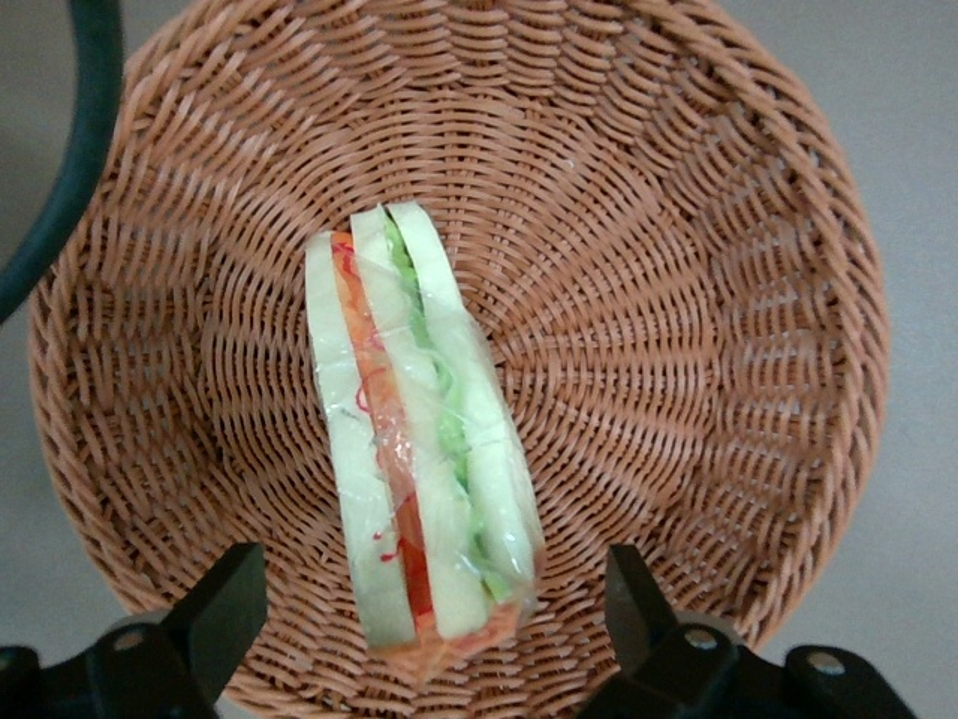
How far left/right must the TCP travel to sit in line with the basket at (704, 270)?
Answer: right 0.100 m
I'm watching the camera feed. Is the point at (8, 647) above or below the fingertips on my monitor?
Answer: below
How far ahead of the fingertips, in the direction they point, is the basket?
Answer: 0.079 m
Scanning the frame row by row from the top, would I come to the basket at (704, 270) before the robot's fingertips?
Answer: yes
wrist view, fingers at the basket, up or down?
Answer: up
